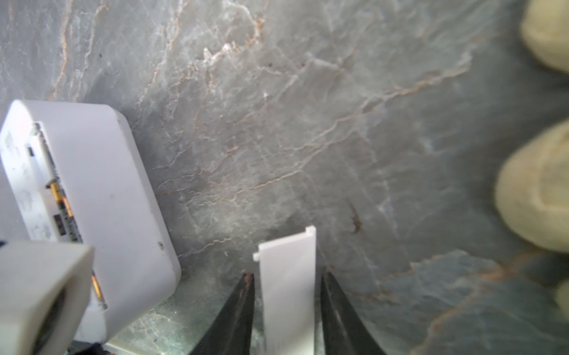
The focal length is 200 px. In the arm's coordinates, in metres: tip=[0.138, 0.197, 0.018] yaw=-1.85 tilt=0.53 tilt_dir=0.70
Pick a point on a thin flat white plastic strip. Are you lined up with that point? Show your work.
Thin flat white plastic strip: pixel (287, 292)
Where the gripper would land: (287, 286)
Gap right in the picture ≈ 0.002 m
Gap up in the picture ≈ 0.001 m
Picture right, in the arm's axes = (cos(yaw), sin(yaw)) = (cos(-1.85), sin(-1.85)) = (-0.276, -0.961)
Picture up, in the arm's axes = (-sin(yaw), cos(yaw)) = (0.961, -0.276)
Move = gap right · picture right + gap up · picture up = 0.002 · (-0.276, -0.961) + 0.001 · (0.961, -0.276) = (0.000, -0.002) m
Goal = tip + move = (0.138, 0.197) + (0.000, -0.002) = (0.138, 0.195) m
Length of the move = √(0.000² + (-0.002)²) = 0.002 m
Lined up (within 0.02 m)? 0.002 < 0.02, so yes
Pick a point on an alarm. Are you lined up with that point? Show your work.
Alarm: pixel (92, 191)
Where the gripper would land: (287, 286)
Gap right in the picture ≈ -0.111 m
Gap up in the picture ≈ 0.036 m
Picture right, in the arm's axes = (cos(yaw), sin(yaw)) = (cos(-1.85), sin(-1.85)) = (-0.276, -0.961)
Picture up, in the arm's axes = (-sin(yaw), cos(yaw)) = (0.961, -0.276)
Move = gap right · picture right + gap up · picture up = -0.111 · (-0.276, -0.961) + 0.036 · (0.961, -0.276) = (0.065, 0.097) m
Goal = tip + move = (0.138, 0.197) + (0.065, 0.097) = (0.203, 0.294) m
Length of the move = √(0.065² + 0.097²) = 0.117 m
Lined up (within 0.02 m)? 0.117 ≥ 0.02, so no
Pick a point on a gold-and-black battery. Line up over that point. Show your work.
Gold-and-black battery: pixel (61, 200)
Where the gripper would land: (287, 286)
Gap right in the picture ≈ -0.114 m
Gap up in the picture ≈ 0.033 m
Picture right, in the arm's axes = (cos(yaw), sin(yaw)) = (cos(-1.85), sin(-1.85)) = (-0.276, -0.961)
Picture up, in the arm's axes = (-sin(yaw), cos(yaw)) = (0.961, -0.276)
Move = gap right · picture right + gap up · picture up = -0.114 · (-0.276, -0.961) + 0.033 · (0.961, -0.276) = (0.063, 0.100) m
Goal = tip + move = (0.138, 0.197) + (0.063, 0.100) = (0.201, 0.297) m
Length of the move = √(0.063² + 0.100²) = 0.118 m
Lined up before moving (within 0.02 m)? 0.118 ≥ 0.02, so no
